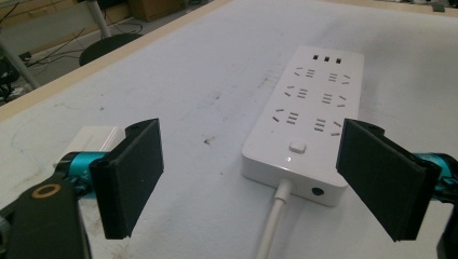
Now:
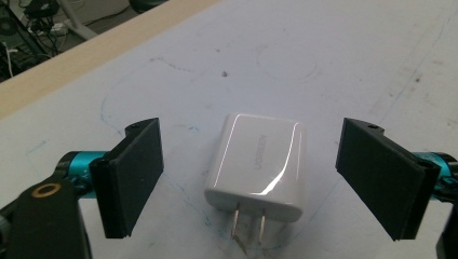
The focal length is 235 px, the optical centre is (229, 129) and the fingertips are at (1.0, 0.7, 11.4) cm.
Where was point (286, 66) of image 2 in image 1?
[142, 99]
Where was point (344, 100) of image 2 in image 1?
[168, 114]
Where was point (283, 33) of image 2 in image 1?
[148, 79]
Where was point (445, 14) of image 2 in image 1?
[253, 57]
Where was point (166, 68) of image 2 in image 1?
[64, 109]
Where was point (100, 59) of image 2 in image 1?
[21, 111]
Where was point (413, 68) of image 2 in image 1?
[218, 91]
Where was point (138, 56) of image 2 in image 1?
[47, 104]
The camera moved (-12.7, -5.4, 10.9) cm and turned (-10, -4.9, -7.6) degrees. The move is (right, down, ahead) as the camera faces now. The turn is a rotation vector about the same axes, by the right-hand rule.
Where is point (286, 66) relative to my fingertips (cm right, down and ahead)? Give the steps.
Same point in image 1: (142, 99)
Lens distortion: small
Without the rotation = (142, 99) rotated by (10, 4.9, 7.6) degrees = (169, 47)
Parallax in x = 169 - 286 = -117 px
Pixels from centre = 169 - 229 = -60 px
Depth = (focal length · move right - pixels from centre · move ahead) / parallax = (235 · (-12.7) - (-60) · 10.9) / (-117) = (-2984.5 - (-654)) / (-117) = -2330.5 / (-117) = 19.9 cm
Right of the camera = (x - centre x) · depth / focal length = (286 - 229) · 19.9 / 235 = 4.8 cm
Down from the camera = (y - centre y) · depth / focal length = (66 - 129) · 19.9 / 235 = -5.3 cm
Offset = (right, down, depth) - fingertips = (4.8, -5.3, 19.9) - (1.0, 0.7, 11.4) = (3.8, -6.0, 8.5) cm
Between the fingers? no
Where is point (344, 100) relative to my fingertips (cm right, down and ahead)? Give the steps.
Same point in image 1: (168, 114)
Lens distortion: small
Without the rotation = (168, 114) rotated by (10, 4.9, 7.6) degrees = (193, 66)
Parallax in x = 193 - 344 = -151 px
Pixels from centre = 193 - 229 = -36 px
Depth = (focal length · move right - pixels from centre · move ahead) / parallax = (235 · (-12.7) - (-36) · 10.9) / (-151) = (-2984.5 - (-392.4)) / (-151) = -2592.1 / (-151) = 17.2 cm
Right of the camera = (x - centre x) · depth / focal length = (344 - 229) · 17.2 / 235 = 8.4 cm
Down from the camera = (y - centre y) · depth / focal length = (100 - 129) · 17.2 / 235 = -2.1 cm
Offset = (right, down, depth) - fingertips = (8.4, -2.1, 17.2) - (1.0, 0.7, 11.4) = (7.4, -2.8, 5.8) cm
Between the fingers? no
